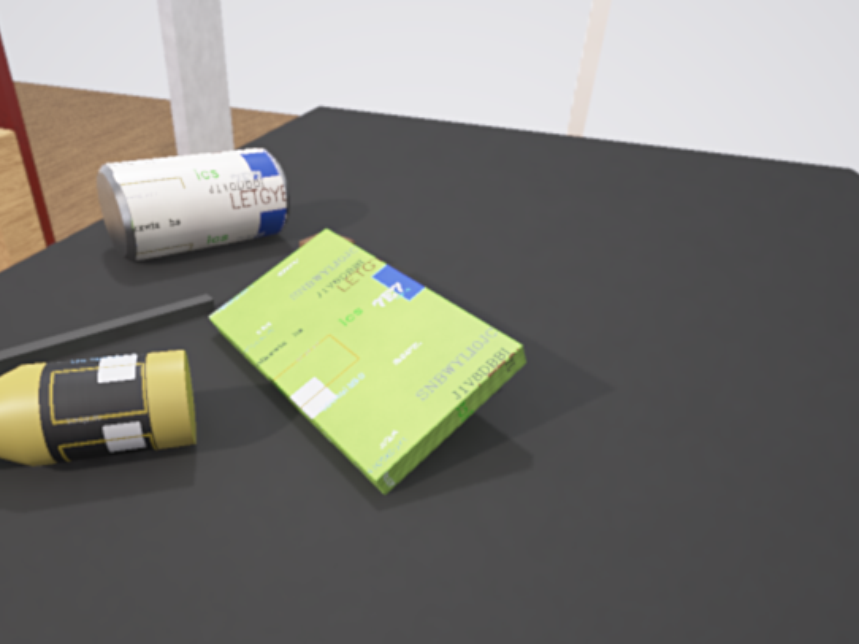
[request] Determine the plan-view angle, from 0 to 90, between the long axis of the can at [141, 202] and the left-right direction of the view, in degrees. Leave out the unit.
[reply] 39
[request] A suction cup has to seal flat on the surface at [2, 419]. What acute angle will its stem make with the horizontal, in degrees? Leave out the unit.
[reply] 31
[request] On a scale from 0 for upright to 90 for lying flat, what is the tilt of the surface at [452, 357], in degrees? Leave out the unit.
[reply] 64
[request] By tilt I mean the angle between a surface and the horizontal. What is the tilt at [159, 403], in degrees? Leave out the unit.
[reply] 58
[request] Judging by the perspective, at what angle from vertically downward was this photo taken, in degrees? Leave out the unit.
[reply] 61
